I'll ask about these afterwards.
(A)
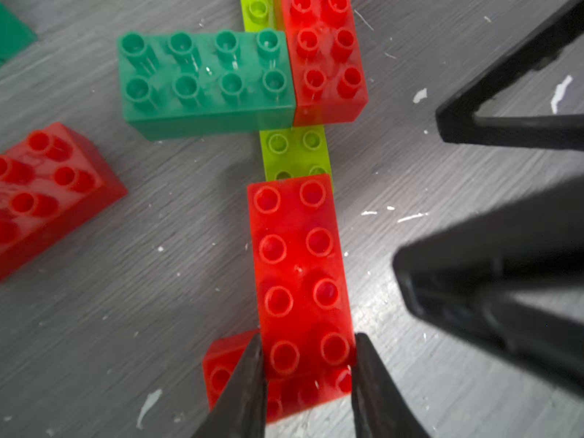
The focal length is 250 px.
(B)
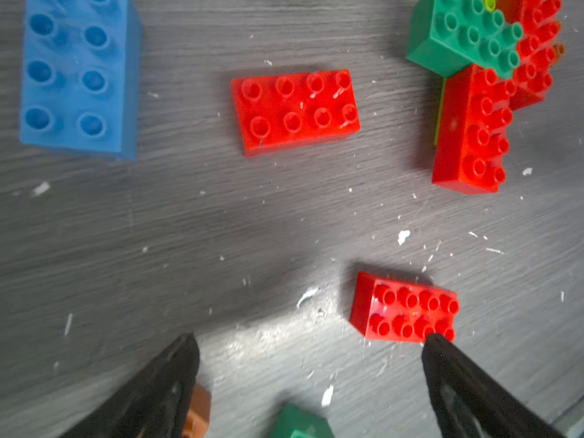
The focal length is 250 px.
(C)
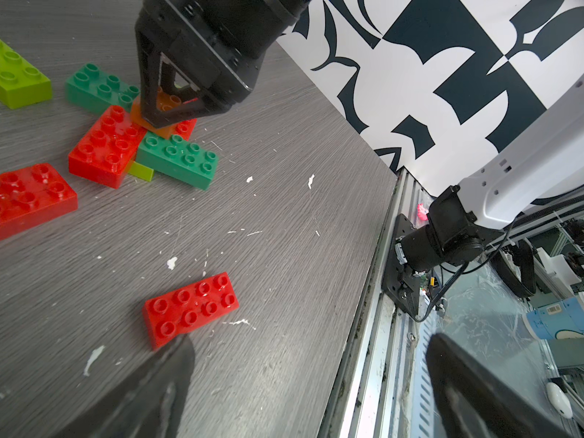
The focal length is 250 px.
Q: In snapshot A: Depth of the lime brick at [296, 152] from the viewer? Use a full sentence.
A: The lime brick at [296, 152] is at a depth of 4.5 inches.
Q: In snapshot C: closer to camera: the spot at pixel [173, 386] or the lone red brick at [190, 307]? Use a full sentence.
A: Comparing the spot at pixel [173, 386] and the lone red brick at [190, 307], the smaller distance from the camera belongs to the spot at pixel [173, 386].
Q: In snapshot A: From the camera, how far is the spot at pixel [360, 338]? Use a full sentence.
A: The spot at pixel [360, 338] sits 3.5 inches from the camera.
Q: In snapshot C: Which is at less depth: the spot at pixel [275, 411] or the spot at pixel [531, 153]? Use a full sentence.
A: Between the spot at pixel [275, 411] and the spot at pixel [531, 153], the one that comes first in depth is the spot at pixel [275, 411].
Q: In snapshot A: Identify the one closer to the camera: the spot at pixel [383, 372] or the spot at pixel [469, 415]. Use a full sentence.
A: Of the spot at pixel [383, 372] and the spot at pixel [469, 415], the one in front from the camera's view is the spot at pixel [383, 372].
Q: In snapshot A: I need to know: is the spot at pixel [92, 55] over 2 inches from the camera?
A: Yes
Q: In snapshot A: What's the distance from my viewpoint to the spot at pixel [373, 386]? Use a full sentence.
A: From where the picture was taken, the spot at pixel [373, 386] is about 2.7 inches away.
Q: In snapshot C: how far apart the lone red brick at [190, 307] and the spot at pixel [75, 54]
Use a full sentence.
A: The distance of the lone red brick at [190, 307] from the spot at pixel [75, 54] is about 11.0 inches.
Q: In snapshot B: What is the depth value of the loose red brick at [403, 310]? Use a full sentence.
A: The distance between the lens and the loose red brick at [403, 310] is 5.6 inches.
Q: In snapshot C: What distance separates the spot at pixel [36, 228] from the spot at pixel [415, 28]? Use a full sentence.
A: The spot at pixel [36, 228] and the spot at pixel [415, 28] sit about 27.1 inches from each other.
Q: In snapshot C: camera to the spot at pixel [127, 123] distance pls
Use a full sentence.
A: The distance between the camera and the spot at pixel [127, 123] comes out to 8.7 inches.
